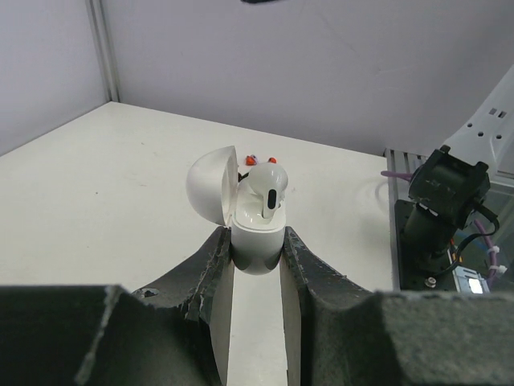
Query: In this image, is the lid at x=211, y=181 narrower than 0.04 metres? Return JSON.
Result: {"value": true}
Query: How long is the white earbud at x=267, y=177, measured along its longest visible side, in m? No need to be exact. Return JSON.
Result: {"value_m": 0.02}
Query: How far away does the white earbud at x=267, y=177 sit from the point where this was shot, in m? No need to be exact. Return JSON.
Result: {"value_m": 0.13}
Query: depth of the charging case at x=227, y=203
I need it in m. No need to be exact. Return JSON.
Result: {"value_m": 0.12}
